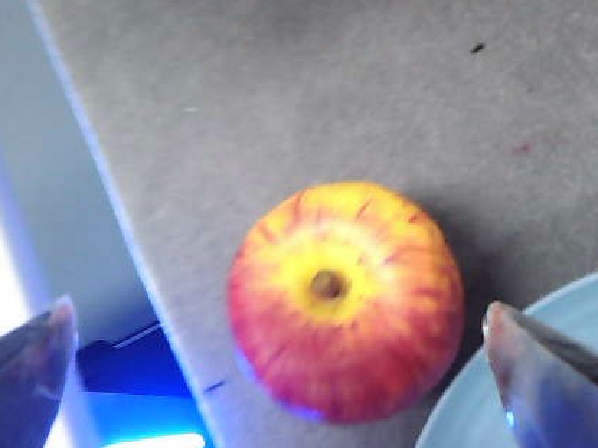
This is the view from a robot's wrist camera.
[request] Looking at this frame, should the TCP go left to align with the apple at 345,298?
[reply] No.
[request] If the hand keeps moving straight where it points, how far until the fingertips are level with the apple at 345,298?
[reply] 1.6 in.
